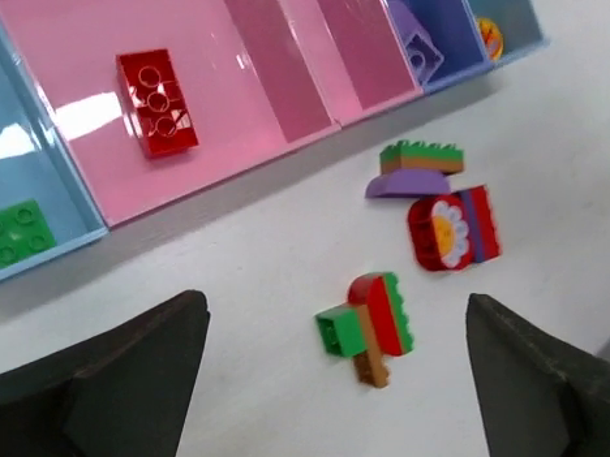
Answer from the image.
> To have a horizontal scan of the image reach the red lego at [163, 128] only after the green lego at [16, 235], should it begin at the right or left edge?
left
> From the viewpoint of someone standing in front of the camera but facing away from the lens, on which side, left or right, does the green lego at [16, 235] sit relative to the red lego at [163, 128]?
left
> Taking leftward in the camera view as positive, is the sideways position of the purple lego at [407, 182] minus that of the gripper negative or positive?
negative
